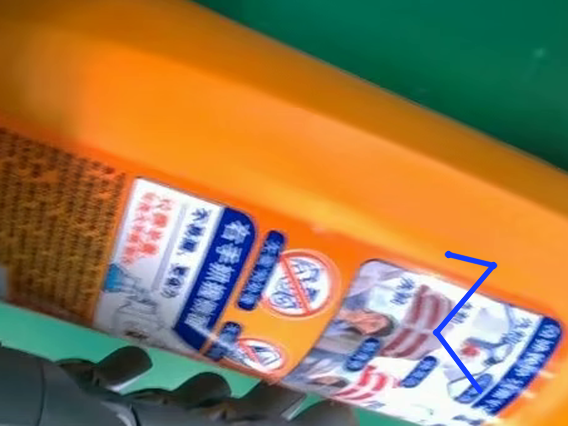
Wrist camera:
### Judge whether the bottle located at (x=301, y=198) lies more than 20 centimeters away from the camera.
no

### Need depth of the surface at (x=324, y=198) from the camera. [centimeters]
11.9 centimeters

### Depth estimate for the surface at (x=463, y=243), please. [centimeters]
12.8 centimeters

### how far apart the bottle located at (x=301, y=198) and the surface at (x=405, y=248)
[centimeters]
2.6 centimeters

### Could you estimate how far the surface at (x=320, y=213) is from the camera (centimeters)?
12.0 centimeters

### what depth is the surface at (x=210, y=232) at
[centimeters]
11.6 centimeters

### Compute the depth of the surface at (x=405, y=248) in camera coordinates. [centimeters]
12.4 centimeters

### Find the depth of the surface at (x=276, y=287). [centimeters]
12.1 centimeters

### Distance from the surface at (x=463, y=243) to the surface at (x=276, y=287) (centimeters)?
4.3 centimeters

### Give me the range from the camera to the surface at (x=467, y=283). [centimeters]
12.9 centimeters

